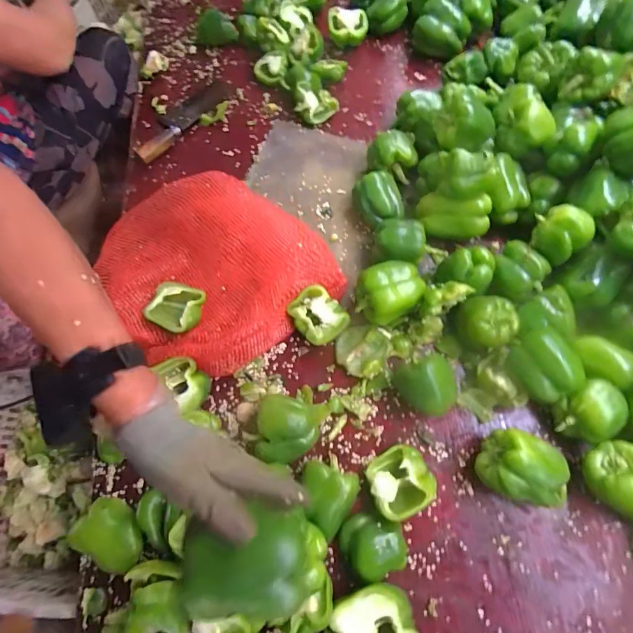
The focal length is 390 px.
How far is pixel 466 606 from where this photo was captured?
1.733 ft

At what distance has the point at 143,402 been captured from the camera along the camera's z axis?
0.304 m

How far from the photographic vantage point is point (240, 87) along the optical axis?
862 millimetres

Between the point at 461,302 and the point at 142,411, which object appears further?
the point at 461,302

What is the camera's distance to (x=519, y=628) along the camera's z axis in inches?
20.43

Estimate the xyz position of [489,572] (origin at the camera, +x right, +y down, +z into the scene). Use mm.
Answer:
(240, 354, 542)

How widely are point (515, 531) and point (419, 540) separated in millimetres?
138

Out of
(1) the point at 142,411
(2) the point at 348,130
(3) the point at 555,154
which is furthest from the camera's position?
(2) the point at 348,130

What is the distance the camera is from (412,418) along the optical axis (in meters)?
0.612

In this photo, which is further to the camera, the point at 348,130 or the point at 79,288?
the point at 348,130

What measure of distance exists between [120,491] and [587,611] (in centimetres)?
67.4

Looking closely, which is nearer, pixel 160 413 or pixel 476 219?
pixel 160 413

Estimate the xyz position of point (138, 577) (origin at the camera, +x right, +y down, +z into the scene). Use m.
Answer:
(-0.228, 0.335, 0.505)

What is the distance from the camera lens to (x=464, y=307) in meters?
0.623

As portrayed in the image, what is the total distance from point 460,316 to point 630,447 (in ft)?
0.919

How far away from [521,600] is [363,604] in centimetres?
22.1

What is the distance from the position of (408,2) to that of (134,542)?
3.989ft

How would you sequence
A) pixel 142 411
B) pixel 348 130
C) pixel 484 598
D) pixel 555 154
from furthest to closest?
1. pixel 348 130
2. pixel 555 154
3. pixel 484 598
4. pixel 142 411

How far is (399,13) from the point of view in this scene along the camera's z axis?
0.888 metres

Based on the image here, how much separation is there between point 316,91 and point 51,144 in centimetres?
52.2

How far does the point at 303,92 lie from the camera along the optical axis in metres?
0.792

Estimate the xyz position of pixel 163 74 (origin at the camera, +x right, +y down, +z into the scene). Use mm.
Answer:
(-344, -543, 882)

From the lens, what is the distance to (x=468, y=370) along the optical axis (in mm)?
639
